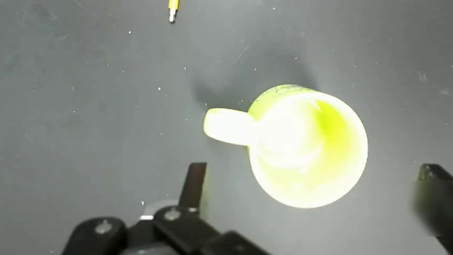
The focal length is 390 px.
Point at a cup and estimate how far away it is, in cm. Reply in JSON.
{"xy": [309, 151], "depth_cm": 37.1}
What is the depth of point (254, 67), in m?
0.363
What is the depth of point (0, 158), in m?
0.367
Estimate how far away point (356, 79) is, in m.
0.371
